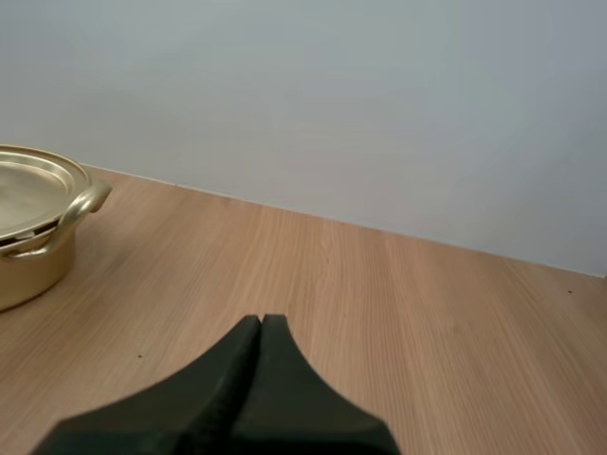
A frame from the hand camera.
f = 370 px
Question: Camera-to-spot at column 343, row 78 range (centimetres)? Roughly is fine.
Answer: Depth: 41 cm.

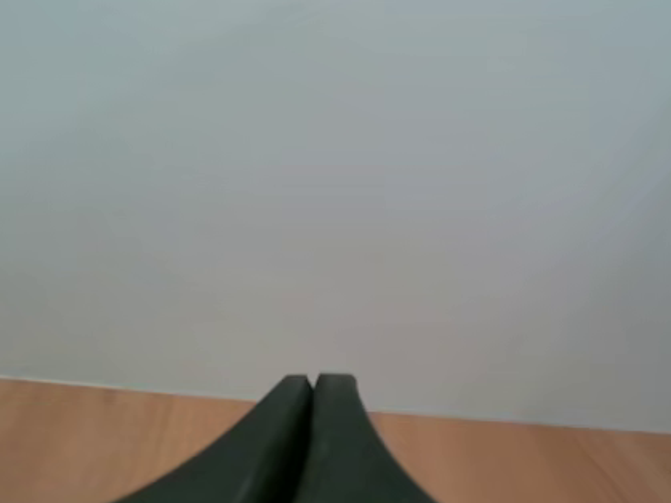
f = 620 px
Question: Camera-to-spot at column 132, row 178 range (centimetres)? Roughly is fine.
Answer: Depth: 44 cm.

